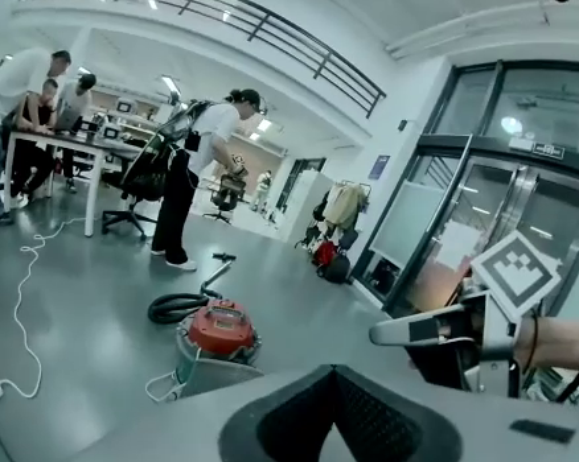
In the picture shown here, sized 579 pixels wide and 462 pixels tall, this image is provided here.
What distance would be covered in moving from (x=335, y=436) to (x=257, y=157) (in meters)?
8.340

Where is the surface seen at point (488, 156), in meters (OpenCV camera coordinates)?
(2.352, -1.058, 1.696)

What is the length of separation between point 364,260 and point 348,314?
140.8 cm

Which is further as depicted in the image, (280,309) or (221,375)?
(280,309)

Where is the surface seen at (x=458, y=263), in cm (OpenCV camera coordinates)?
(189.0, 31.0, 174.1)

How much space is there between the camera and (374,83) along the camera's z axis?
345.8 centimetres

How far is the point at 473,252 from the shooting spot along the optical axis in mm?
1602

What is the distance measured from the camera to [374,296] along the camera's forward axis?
2.657 metres

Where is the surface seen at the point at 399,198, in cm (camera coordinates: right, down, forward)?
(172.6, -56.9, 288.9)

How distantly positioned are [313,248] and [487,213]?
102.96 inches

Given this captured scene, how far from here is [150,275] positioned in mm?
1419

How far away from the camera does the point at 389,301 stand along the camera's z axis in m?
2.356

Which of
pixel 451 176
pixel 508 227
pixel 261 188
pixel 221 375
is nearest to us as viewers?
pixel 221 375

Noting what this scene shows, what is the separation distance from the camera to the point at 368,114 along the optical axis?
3.711 m

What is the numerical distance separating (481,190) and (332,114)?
2753 mm

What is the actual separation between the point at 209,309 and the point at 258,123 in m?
5.612

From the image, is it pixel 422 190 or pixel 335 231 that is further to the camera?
pixel 335 231

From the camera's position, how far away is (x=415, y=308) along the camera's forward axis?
80.30 inches

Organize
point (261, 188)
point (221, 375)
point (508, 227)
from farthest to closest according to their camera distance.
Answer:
point (261, 188) → point (508, 227) → point (221, 375)

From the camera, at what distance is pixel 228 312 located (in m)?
0.701

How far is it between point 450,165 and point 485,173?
0.605 meters

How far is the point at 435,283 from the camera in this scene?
1.919 m
